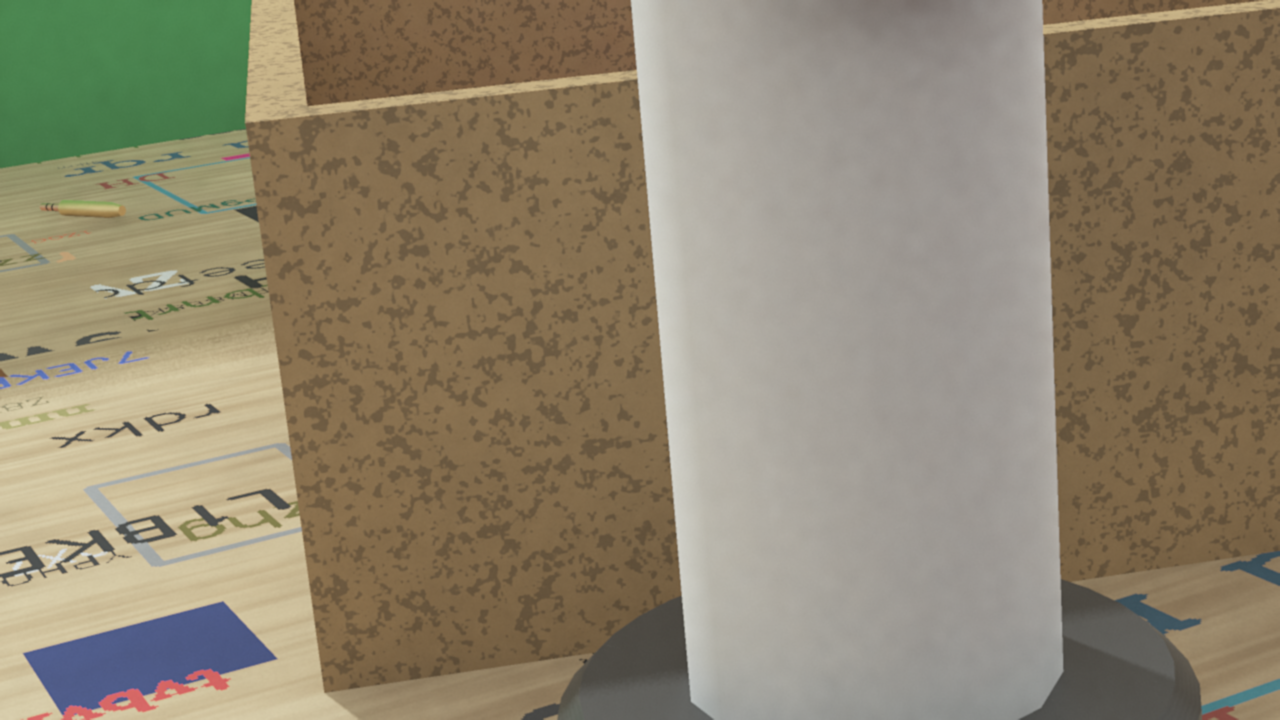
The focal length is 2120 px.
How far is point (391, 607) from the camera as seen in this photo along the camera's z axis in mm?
439

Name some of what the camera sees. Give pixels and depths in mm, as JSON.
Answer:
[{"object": "plug", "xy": [85, 208], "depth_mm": 946}]

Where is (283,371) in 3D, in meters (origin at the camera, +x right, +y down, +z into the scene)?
(-0.071, 0.002, 0.422)

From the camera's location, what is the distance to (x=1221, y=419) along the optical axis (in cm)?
45.9

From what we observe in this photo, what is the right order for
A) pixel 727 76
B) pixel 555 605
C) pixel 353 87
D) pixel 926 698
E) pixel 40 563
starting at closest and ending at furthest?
pixel 727 76, pixel 926 698, pixel 555 605, pixel 40 563, pixel 353 87

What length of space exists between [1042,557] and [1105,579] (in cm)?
14.4

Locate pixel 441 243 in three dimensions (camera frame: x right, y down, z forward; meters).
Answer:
(-0.039, -0.023, 0.420)

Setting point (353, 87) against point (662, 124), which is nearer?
point (662, 124)

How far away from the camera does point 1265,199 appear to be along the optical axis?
1.468 ft

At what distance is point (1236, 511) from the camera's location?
0.47 meters

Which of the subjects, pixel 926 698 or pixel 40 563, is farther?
pixel 40 563

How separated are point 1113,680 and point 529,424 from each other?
14.2 centimetres

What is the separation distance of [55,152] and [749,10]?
95.0 centimetres

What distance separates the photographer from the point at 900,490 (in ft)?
1.01

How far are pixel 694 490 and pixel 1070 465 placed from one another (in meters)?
0.16

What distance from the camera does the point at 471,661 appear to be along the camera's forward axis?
1.459 feet

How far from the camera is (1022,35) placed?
30.3 centimetres

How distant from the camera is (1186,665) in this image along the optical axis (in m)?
0.35
